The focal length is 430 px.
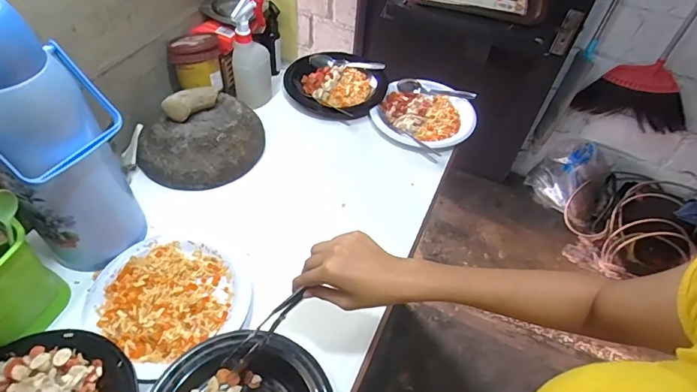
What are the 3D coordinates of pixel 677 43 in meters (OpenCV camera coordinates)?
(1.011, -0.470, 1.337)

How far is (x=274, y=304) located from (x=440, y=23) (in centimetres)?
108.4

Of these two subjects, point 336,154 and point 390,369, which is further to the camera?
point 390,369

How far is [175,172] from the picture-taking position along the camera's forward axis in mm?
752

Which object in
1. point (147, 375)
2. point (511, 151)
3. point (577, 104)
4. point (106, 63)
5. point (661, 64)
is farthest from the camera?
point (511, 151)

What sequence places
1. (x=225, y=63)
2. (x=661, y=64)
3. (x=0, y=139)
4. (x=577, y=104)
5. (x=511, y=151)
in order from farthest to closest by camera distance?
1. (x=511, y=151)
2. (x=577, y=104)
3. (x=661, y=64)
4. (x=225, y=63)
5. (x=0, y=139)

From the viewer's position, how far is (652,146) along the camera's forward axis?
5.355ft

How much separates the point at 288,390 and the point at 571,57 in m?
1.461

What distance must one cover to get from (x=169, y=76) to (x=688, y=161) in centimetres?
176.6

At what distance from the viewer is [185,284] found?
643 mm

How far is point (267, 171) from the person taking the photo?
2.739 ft

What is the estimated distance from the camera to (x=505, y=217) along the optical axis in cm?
187.0

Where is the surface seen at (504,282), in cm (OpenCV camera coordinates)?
(15.9, 8.9, 44.5)

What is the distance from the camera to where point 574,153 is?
5.454 ft

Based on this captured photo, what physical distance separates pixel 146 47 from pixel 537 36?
3.356 feet

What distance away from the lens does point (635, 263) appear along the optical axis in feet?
5.506

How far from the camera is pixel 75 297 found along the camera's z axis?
0.626 m

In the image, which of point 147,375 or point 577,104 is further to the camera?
point 577,104

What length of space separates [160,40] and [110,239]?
38.2 cm

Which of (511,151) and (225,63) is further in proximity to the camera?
(511,151)

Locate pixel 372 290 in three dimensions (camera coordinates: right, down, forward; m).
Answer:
(0.025, 0.098, 0.447)

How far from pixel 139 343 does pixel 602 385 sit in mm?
540

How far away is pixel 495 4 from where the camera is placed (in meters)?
1.250
